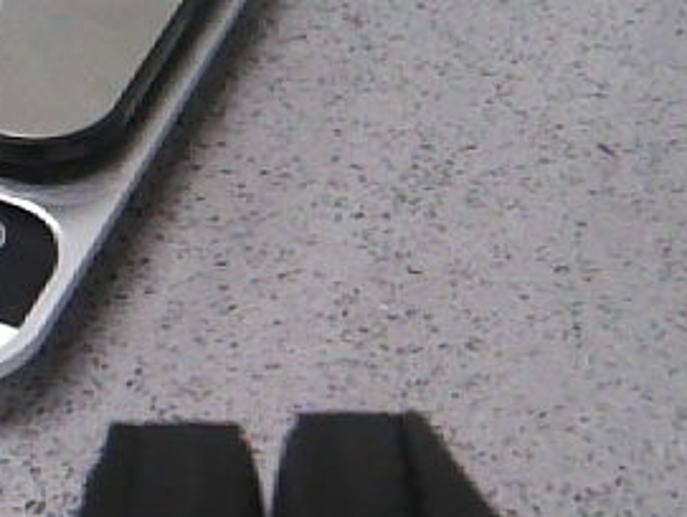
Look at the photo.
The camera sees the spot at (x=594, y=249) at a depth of 12.9 inches.
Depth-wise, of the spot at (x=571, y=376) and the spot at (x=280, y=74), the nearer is the spot at (x=571, y=376).
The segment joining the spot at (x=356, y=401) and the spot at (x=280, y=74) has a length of 4.7 inches.
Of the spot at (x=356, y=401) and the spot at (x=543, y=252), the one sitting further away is the spot at (x=543, y=252).
